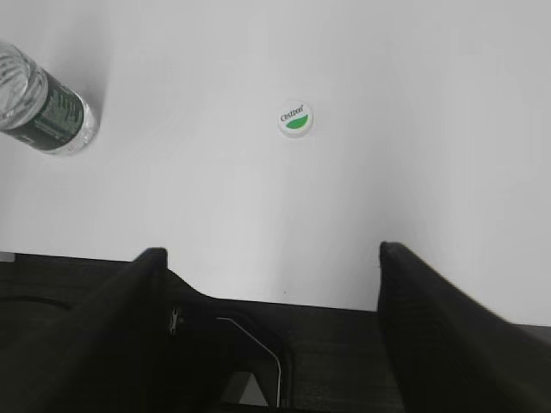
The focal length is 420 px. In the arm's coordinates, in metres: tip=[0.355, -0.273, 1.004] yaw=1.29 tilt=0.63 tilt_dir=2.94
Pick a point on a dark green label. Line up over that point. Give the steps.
Dark green label: at (56, 124)
Going straight down, the gripper lands at: (284, 278)
Error right in the image ≈ -0.173 m
Error up in the image ≈ 0.118 m
Image right, in the arm's axes = (cos(yaw), sin(yaw)) = (cos(1.29), sin(1.29)) = (0.277, 0.961)
Image up, in the arm's axes = (-sin(yaw), cos(yaw)) = (-0.961, 0.277)
Move = error right × image right + error up × image up = -0.173 × (0.277, 0.961) + 0.118 × (-0.961, 0.277) = (-0.161, -0.134) m
Goal = tip + move = (0.355, -0.273) + (-0.161, -0.134) = (0.194, -0.407) m
Length of the move = √((-0.161)² + (-0.134)²) = 0.209 m
Lined up before moving (within 0.02 m)? 0.209 ≥ 0.02, so no
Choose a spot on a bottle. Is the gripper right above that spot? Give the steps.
Bottle: at (43, 114)
Going straight down, the gripper lands at: (284, 278)
Error right in the image ≈ -0.174 m
Error up in the image ≈ 0.119 m
Image right, in the arm's axes = (cos(yaw), sin(yaw)) = (cos(1.29), sin(1.29)) = (0.277, 0.961)
Image up, in the arm's axes = (-sin(yaw), cos(yaw)) = (-0.961, 0.277)
Move = error right × image right + error up × image up = -0.174 × (0.277, 0.961) + 0.119 × (-0.961, 0.277) = (-0.163, -0.134) m
Goal = tip + move = (0.355, -0.273) + (-0.163, -0.134) = (0.192, -0.407) m
Length of the move = √((-0.163)² + (-0.134)²) = 0.211 m
Lined up (within 0.02 m)? 0.211 ≥ 0.02, so no
